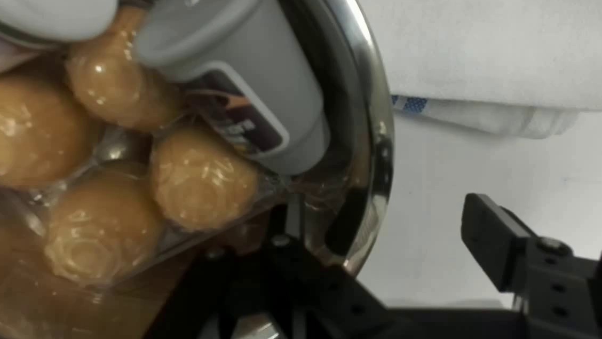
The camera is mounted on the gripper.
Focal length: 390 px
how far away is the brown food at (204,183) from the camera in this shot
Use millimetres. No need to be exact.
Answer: 128 mm
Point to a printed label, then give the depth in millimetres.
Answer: (242,113), 112 mm
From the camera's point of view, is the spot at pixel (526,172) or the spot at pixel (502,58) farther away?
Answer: The spot at pixel (526,172)
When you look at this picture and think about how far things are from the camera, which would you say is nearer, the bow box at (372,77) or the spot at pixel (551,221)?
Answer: No bow box in view
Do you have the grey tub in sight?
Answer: Yes
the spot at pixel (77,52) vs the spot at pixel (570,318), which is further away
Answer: The spot at pixel (77,52)
